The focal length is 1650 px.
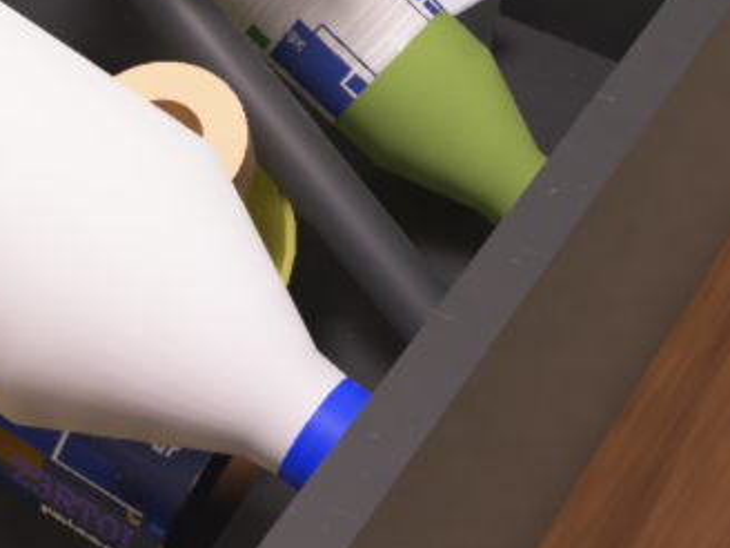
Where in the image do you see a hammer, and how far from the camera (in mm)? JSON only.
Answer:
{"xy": [172, 5], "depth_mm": 580}

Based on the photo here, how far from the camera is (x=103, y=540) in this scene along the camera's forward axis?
463 mm

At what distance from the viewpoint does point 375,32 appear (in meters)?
0.600

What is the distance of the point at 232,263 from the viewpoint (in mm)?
398

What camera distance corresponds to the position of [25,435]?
456mm
